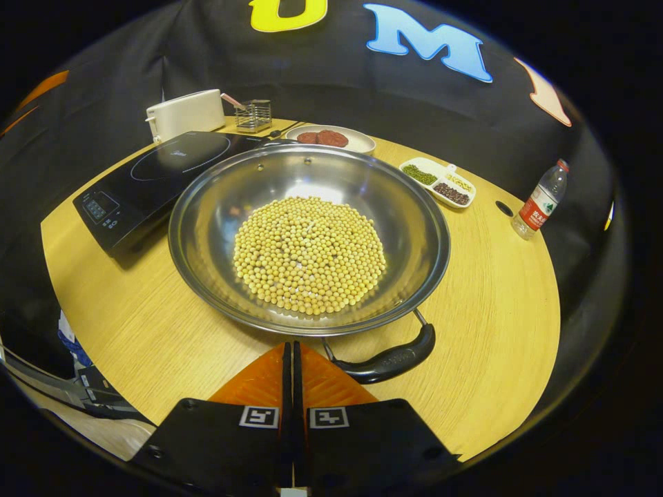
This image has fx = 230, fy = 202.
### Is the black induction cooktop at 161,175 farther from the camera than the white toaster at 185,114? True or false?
False.

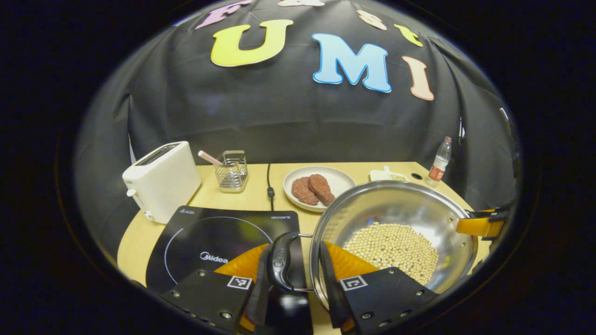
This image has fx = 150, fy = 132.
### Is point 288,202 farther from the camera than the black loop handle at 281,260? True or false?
True.

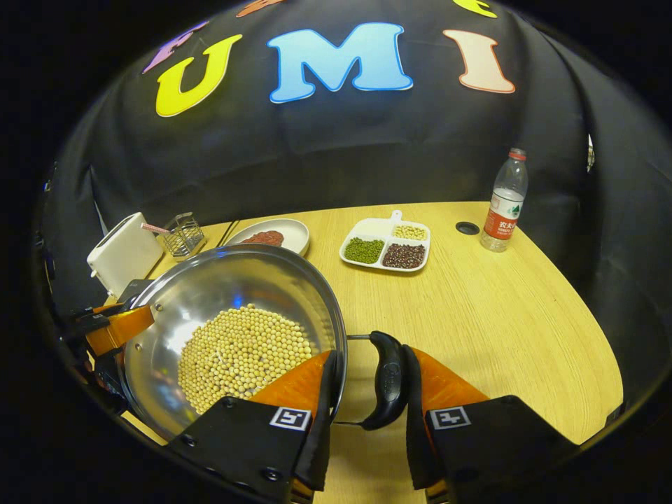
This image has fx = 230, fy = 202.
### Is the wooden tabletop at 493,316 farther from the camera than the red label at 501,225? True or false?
False.

